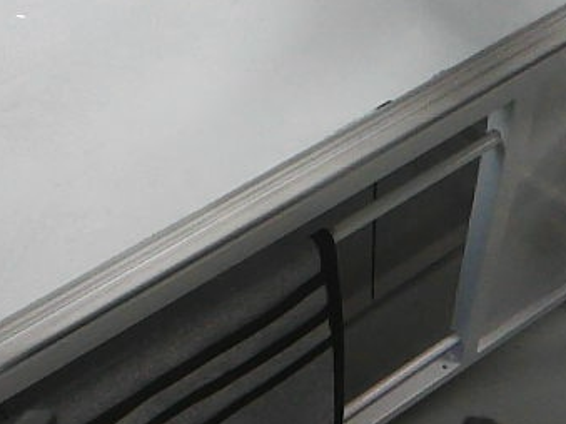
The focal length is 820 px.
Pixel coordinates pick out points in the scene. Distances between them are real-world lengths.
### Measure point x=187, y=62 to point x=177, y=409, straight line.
They're about 241 mm apart.

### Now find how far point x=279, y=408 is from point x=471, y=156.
Close to 221 mm.

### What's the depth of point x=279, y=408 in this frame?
Looks like 586 mm.

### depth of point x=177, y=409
About 503 mm.

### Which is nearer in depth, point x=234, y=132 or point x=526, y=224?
Point x=234, y=132, it seems.

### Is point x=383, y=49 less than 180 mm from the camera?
no

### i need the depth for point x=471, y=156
Looks like 534 mm.

